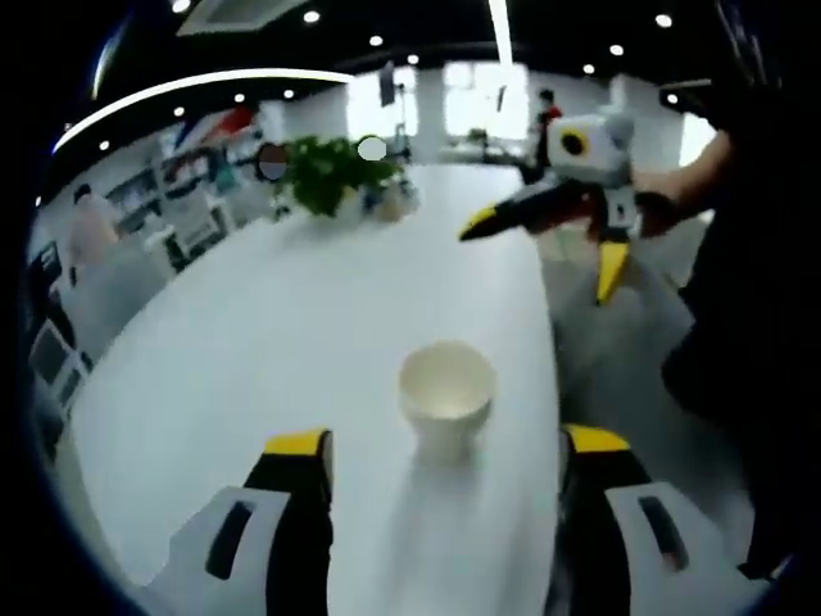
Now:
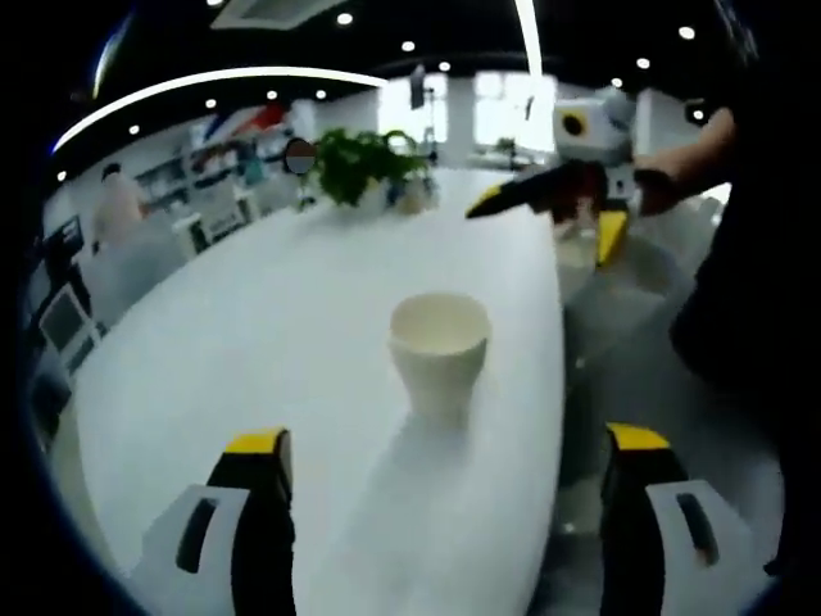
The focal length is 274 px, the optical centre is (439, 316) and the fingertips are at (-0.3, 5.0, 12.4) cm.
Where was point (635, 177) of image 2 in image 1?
[636, 201]
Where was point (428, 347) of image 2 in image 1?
[437, 406]
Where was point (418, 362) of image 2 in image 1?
[429, 421]
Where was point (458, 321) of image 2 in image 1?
[463, 375]
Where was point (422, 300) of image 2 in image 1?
[428, 354]
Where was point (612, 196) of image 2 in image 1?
[613, 224]
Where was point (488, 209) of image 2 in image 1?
[481, 232]
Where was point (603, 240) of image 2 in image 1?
[603, 277]
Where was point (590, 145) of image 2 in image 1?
[590, 166]
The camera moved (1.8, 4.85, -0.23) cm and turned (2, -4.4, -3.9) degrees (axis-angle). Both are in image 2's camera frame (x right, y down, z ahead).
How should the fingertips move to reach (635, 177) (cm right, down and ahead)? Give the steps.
In image 1: (636, 201)
Lens distortion: too large to triangulate
Estimated depth: about 18.5 cm
Right of the camera: about 18.6 cm
Down from the camera: about -13.1 cm
Offset = (right, down, depth) - fingertips = (18.6, -13.1, 18.5) - (-0.3, 5.0, 12.4) = (18.9, -18.1, 6.1) cm
Between the fingers? no
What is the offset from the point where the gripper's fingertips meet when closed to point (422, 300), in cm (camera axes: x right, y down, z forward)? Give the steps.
In image 1: (428, 354)
Lens distortion: small
With the camera's turn undone = (428, 354) rotated by (-2, 4.4, 3.9) degrees = (446, 364)
Shift in y = 364 - 300 = 64 px
Pixels from centre = 364 - 316 = 48 px
Depth = (focal length * move down - pixels from centre * move ahead) / shift = (274 * 4.85 - 48 * (-0.23)) / 64 = (1328.9 - (-11.04)) / 64 = 1339.94 / 64 = 20.9 cm
Right of the camera = (x - centre x) * depth / focal length = (422 - 439) * 20.9 / 274 = -1.3 cm
Down from the camera = (y - centre y) * depth / focal length = (300 - 316) * 20.9 / 274 = -1.2 cm
Offset = (right, down, depth) - fingertips = (-1.3, -1.2, 20.9) - (-0.3, 5.0, 12.4) = (-1.0, -6.2, 8.5) cm
Between the fingers? no
